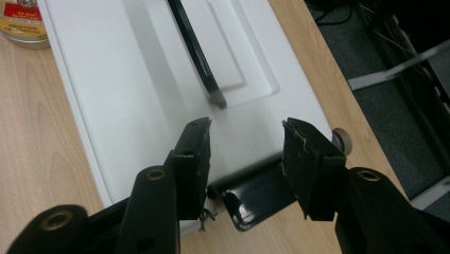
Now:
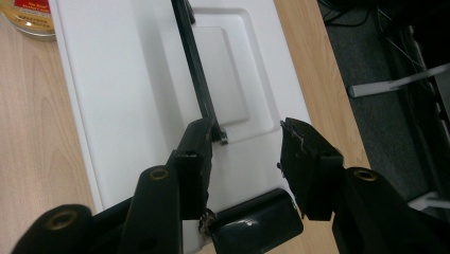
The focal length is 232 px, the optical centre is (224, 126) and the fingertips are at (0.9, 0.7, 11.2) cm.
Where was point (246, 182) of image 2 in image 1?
[245, 147]
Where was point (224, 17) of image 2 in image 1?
out of view
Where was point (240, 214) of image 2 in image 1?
[239, 179]
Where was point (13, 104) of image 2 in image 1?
[8, 111]
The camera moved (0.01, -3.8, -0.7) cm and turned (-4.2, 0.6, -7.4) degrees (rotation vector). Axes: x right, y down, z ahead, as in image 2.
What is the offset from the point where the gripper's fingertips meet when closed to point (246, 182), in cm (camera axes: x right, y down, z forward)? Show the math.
Same point in image 1: (245, 147)
Lens distortion: small
Corrected for the turn = (245, 147) rotated by (4.2, -0.6, 7.4) degrees = (241, 132)
Shift in y = 132 - 182 = -50 px
Pixels from centre = 132 - 126 = 6 px
Depth = (focal length * move down - pixels from centre * move ahead) / shift = (232 * (-3.8) - 6 * (-0.7)) / (-50) = (-881.6 - (-4.2)) / (-50) = -877.4 / (-50) = 17.5 cm
Right of the camera = (x - centre x) * depth / focal length = (246 - 224) * 17.5 / 232 = 1.7 cm
Down from the camera = (y - centre y) * depth / focal length = (182 - 126) * 17.5 / 232 = 4.2 cm
Offset = (right, down, depth) - fingertips = (1.7, 4.2, 17.5) - (0.9, 0.7, 11.2) = (0.8, 3.5, 6.3) cm
If I closed now, would that point be between the fingertips? no
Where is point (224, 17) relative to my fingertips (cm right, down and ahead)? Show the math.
Same point in image 1: out of view, so can't triangulate
Depth ~ 19.4 cm
Right of the camera = (x - centre x) * depth / focal length = (224 - 224) * 19.4 / 232 = 0.0 cm
Down from the camera = (y - centre y) * depth / focal length = (17 - 126) * 19.4 / 232 = -9.1 cm
Offset = (right, down, depth) - fingertips = (0.0, -9.1, 19.4) - (0.9, 0.7, 11.2) = (-0.9, -9.8, 8.2) cm
If I closed now, would that point be between the fingertips? no
